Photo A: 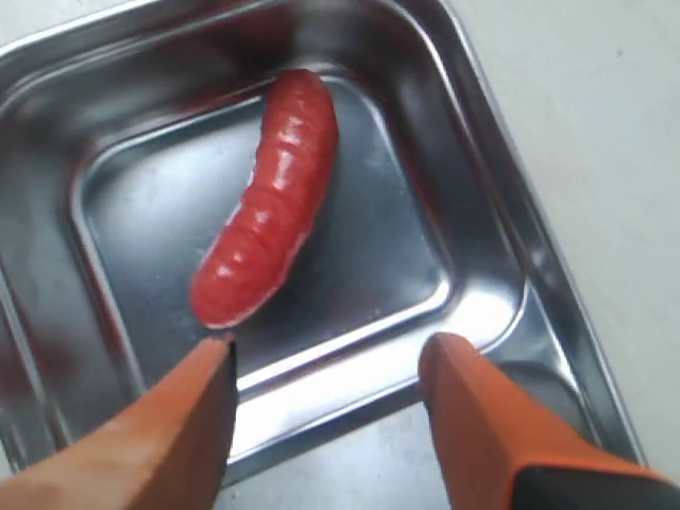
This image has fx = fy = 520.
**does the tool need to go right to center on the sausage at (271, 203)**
no

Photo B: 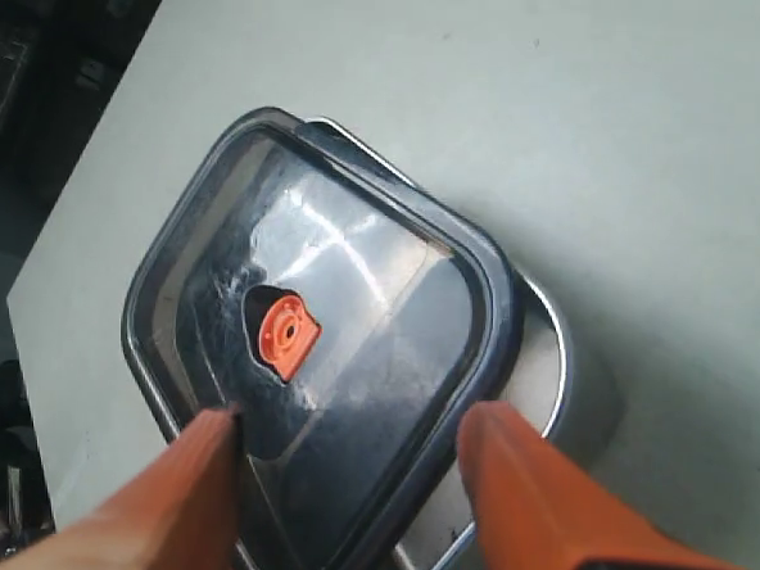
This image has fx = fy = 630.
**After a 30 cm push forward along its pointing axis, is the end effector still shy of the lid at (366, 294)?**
no

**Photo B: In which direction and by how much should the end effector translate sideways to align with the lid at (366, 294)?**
Looks like 0.3 cm to the right.

